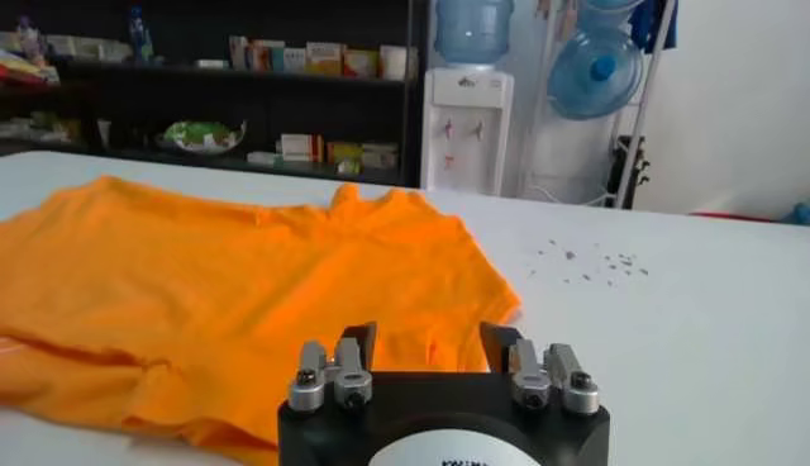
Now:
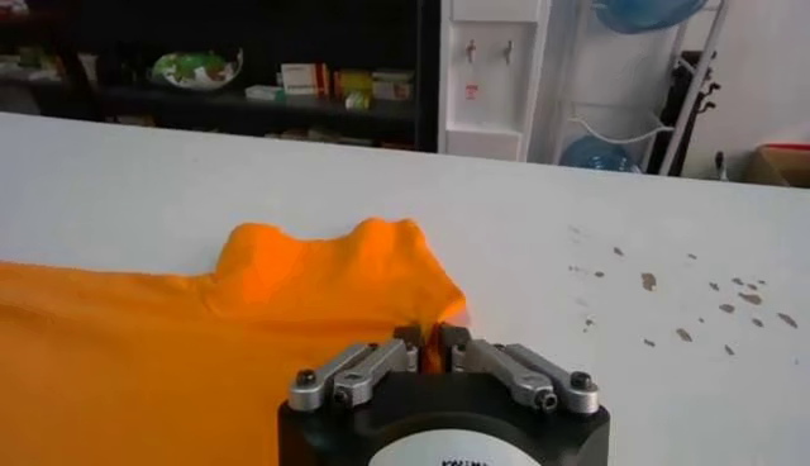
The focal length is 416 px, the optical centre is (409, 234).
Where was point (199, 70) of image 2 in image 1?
[208, 136]
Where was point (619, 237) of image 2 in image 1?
[554, 235]
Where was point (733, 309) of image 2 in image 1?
[617, 267]
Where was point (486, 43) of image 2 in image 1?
[461, 123]
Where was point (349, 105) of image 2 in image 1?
[341, 170]
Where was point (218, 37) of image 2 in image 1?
[224, 110]
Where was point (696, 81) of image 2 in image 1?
[630, 158]
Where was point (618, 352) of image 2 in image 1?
[550, 284]
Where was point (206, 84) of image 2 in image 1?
[212, 148]
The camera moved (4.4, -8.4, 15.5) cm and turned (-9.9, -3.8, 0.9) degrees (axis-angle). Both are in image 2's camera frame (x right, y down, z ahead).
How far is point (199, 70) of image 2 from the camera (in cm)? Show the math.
Match in image 1: (208, 136)
Lens distortion: small
Corrected for the turn = (208, 136) rotated by (9.9, 3.8, -0.9) degrees = (229, 64)
Disparity in x = 229 - 199 = 30 px
Pixels from centre = 229 - 409 = -180 px
Depth = (focal length · move right - pixels from centre · move ahead) / disparity = (416 · 4.4 - (-180) · 15.5) / 30 = (1830.4 - (-2790)) / 30 = 4620.4 / 30 = 154.0 cm
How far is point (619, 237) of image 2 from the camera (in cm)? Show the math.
Match in image 1: (554, 235)
Lens distortion: small
Corrected for the turn = (554, 235) rotated by (9.9, 3.8, -0.9) degrees = (588, 159)
Disparity in y = 159 - 237 = -78 px
Pixels from centre = 159 - 234 = -75 px
Depth = (focal length · move down - pixels from centre · move ahead) / disparity = (416 · (-8.4) - (-75) · 15.5) / (-78) = (-3494.4 - (-1162.5)) / (-78) = -2331.9 / (-78) = 29.9 cm
